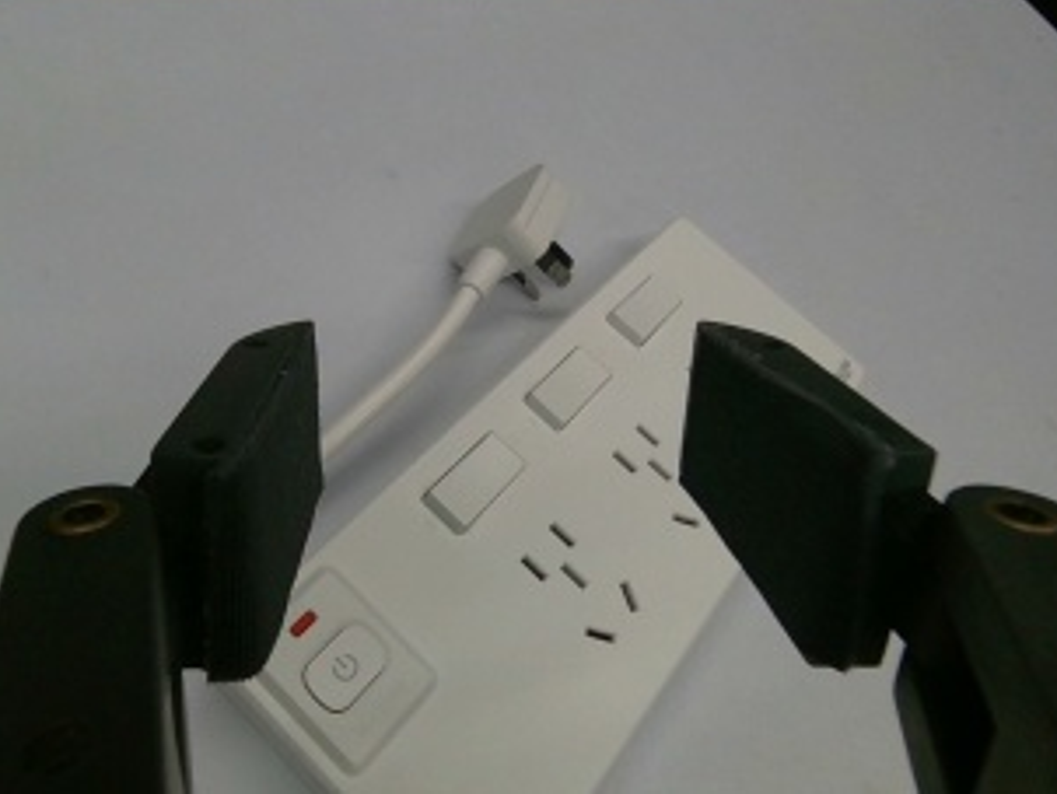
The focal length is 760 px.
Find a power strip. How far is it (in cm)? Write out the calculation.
Position in the image: (505, 599)
Endpoints: (439, 446), (684, 654)
Size in the image = sqrt((684 - 439)**2 + (654 - 446)**2) = 321 px
Physical size ~ 8.4 cm
Depth = focal length * physical size / size in the image = 760 * 8.4 / 321 = 19.9 cm
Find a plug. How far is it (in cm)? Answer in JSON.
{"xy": [516, 222], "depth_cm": 24.1}
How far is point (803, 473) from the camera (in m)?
0.085
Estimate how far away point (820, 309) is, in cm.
30.1
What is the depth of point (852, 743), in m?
0.218
